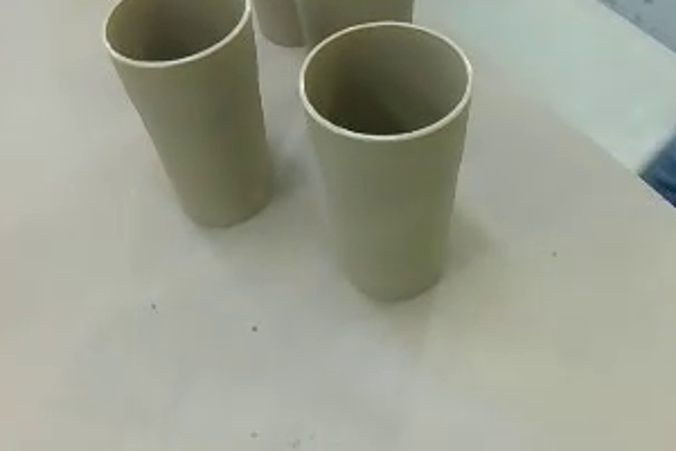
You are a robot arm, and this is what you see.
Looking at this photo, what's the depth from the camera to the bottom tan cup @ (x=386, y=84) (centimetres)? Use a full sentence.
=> From the lens, the bottom tan cup @ (x=386, y=84) is about 44.4 centimetres away.
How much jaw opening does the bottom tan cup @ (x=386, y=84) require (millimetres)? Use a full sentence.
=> Edge to edge, the bottom tan cup @ (x=386, y=84) spans 73 millimetres.
